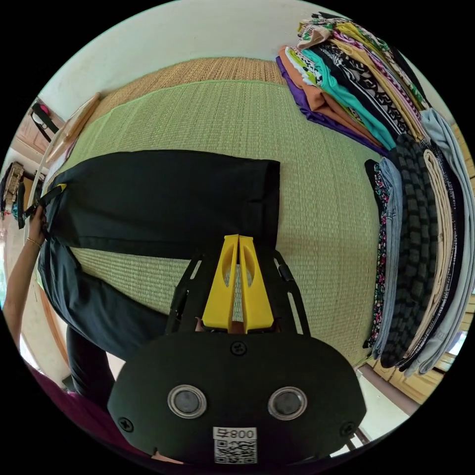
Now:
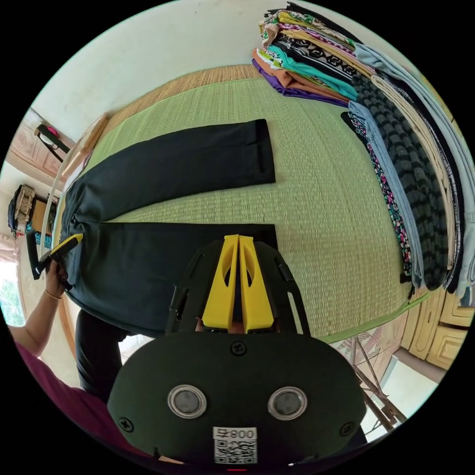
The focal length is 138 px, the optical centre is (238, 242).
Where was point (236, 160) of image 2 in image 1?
[234, 223]
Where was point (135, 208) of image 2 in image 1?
[116, 251]
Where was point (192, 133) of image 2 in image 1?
[183, 159]
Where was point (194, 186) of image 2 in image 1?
[182, 249]
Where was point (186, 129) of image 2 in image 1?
[177, 149]
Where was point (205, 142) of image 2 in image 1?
[198, 182]
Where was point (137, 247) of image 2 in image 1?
[122, 297]
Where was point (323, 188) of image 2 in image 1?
[320, 272]
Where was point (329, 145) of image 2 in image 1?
[343, 212]
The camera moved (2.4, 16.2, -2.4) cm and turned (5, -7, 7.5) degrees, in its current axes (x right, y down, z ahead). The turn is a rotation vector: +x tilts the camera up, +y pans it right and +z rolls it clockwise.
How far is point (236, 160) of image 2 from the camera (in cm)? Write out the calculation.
Same point in image 1: (234, 223)
Lens distortion: too large to triangulate
Depth by eye ≈ 26.7 cm
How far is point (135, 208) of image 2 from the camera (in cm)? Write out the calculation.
Same point in image 1: (116, 251)
Lens distortion: too large to triangulate
Depth by eye ≈ 28.8 cm
